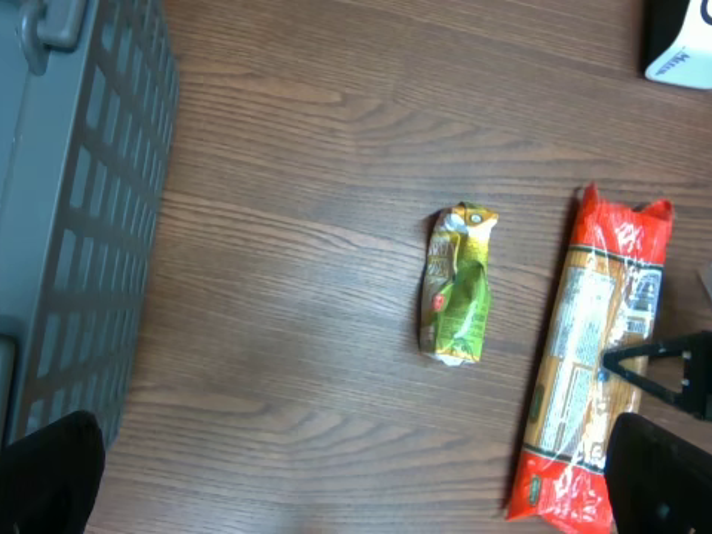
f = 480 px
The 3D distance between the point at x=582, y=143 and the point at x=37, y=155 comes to 45.2 cm.
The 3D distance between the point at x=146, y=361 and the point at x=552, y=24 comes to 49.4 cm.
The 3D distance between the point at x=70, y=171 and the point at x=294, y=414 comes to 28.8 cm.
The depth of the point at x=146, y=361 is 40.3 cm.
